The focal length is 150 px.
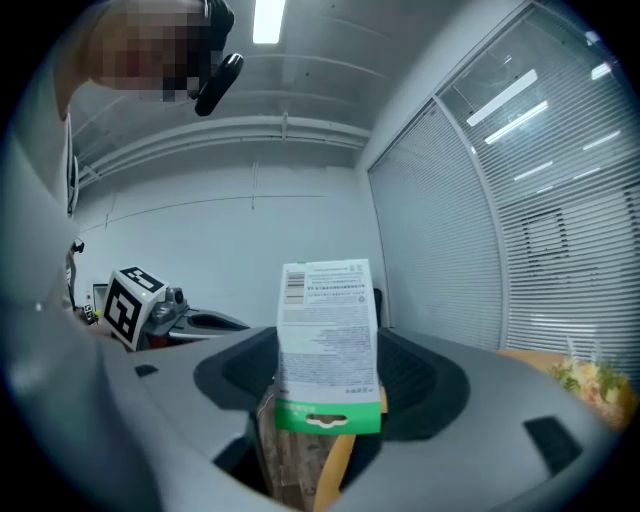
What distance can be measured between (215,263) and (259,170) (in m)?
1.158

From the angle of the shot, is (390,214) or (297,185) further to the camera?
(297,185)

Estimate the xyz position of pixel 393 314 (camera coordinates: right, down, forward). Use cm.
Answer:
(73.8, 63.0, 142.2)

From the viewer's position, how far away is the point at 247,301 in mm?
1387

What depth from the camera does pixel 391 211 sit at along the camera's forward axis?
1.348 metres

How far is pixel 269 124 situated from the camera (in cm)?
116.2

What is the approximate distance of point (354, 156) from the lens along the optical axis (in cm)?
181.0

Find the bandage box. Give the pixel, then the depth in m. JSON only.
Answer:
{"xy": [329, 341], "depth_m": 0.090}

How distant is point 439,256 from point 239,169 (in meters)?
2.151

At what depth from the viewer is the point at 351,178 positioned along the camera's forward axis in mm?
1826

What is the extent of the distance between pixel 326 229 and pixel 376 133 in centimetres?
120.3

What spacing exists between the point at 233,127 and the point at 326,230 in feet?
4.867

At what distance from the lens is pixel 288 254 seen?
153.8 centimetres

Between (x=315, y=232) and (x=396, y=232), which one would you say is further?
(x=315, y=232)

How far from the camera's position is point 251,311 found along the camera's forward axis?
1381 millimetres

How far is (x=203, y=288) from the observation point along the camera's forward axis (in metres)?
1.296

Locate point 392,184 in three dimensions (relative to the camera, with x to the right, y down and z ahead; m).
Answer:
(0.661, -0.655, 1.277)
